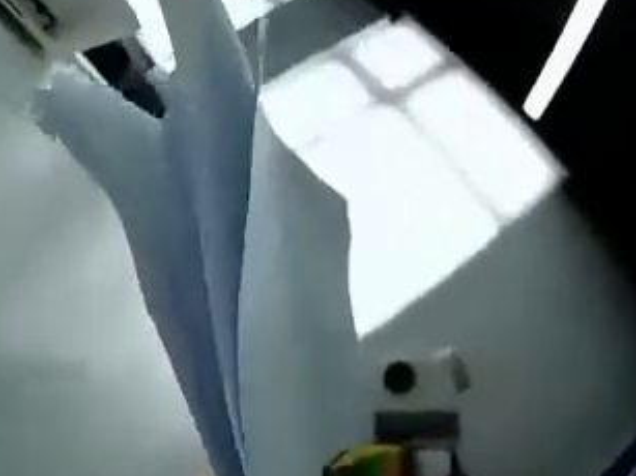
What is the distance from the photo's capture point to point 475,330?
228.0 cm

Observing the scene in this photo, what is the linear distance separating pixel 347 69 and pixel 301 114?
0.49 meters

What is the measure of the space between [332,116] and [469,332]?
1.58 m

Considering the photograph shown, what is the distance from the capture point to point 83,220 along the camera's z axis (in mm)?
326

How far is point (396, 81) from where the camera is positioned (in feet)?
9.35

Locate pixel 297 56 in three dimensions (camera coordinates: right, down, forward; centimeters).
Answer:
(-13.4, -131.8, 298.4)

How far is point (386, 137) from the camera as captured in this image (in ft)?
8.93

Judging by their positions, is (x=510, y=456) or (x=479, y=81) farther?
(x=479, y=81)

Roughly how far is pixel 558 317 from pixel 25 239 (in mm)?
2601

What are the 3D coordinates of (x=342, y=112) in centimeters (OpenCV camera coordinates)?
(16.9, -82.6, 280.2)

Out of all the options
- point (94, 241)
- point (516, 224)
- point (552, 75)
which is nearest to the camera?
point (94, 241)

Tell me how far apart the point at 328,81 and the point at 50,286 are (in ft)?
9.53

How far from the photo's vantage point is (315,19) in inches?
121.57

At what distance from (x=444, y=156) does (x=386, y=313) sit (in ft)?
3.47

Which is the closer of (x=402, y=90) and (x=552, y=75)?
(x=552, y=75)

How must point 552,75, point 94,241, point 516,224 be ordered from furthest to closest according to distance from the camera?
point 516,224
point 552,75
point 94,241

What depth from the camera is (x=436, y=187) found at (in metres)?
2.59

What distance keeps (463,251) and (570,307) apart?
74.8cm

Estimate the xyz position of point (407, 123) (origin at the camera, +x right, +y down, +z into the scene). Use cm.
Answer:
(57.9, -75.1, 274.3)

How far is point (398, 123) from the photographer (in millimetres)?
2746

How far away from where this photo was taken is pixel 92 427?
0.17 meters

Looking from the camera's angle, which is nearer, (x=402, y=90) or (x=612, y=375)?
(x=612, y=375)

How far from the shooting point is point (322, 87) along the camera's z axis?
2880 millimetres
